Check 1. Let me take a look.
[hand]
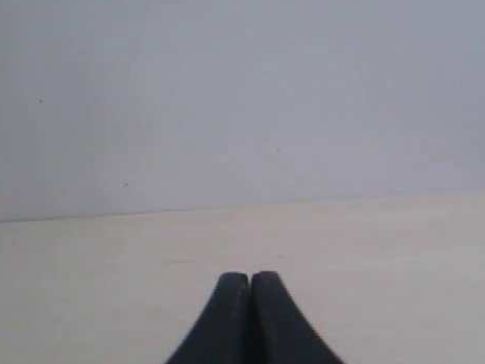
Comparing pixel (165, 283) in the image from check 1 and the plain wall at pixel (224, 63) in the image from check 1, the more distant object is the plain wall at pixel (224, 63) in the image from check 1.
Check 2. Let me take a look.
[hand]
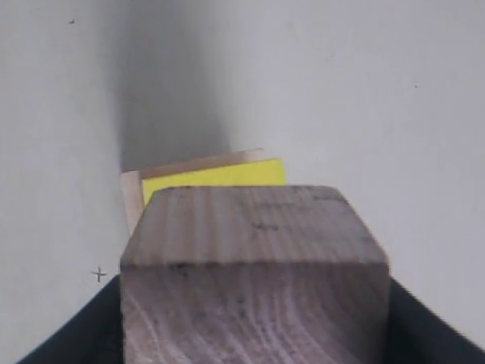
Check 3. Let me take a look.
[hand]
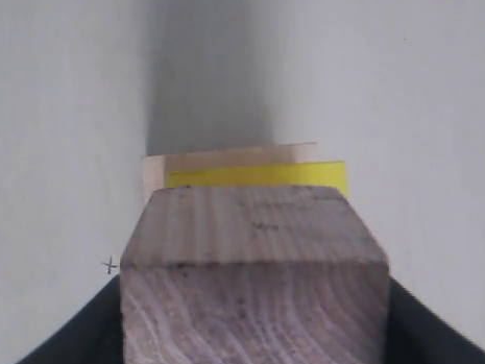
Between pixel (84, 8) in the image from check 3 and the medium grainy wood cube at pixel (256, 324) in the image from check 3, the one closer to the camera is the medium grainy wood cube at pixel (256, 324) in the image from check 3.
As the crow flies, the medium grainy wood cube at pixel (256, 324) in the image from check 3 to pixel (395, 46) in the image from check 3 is 279 millimetres.
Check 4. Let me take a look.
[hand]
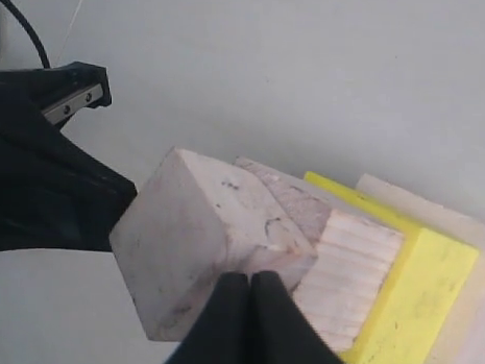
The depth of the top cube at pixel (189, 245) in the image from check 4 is 133 millimetres.
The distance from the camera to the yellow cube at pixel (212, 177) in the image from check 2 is 217 millimetres.
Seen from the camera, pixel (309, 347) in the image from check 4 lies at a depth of 84 millimetres.
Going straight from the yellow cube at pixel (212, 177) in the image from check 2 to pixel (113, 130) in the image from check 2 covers 158 millimetres.
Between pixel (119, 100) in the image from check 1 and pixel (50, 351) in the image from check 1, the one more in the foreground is pixel (50, 351) in the image from check 1.
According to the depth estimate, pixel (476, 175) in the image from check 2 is 409 millimetres from the camera.
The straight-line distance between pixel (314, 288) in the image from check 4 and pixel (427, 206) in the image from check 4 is 115 millimetres.
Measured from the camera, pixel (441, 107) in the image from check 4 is 348 millimetres away.
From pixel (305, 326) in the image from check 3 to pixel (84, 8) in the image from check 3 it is 265 millimetres.
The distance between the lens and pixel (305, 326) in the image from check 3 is 97 millimetres.
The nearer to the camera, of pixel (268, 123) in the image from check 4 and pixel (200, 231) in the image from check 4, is pixel (200, 231) in the image from check 4.
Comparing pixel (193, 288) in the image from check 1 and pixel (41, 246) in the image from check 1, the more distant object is pixel (41, 246) in the image from check 1.
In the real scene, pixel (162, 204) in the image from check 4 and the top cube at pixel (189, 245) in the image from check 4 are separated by 17 millimetres, point to point.
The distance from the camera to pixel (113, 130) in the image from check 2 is 352 millimetres.
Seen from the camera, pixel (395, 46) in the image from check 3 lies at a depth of 333 millimetres.
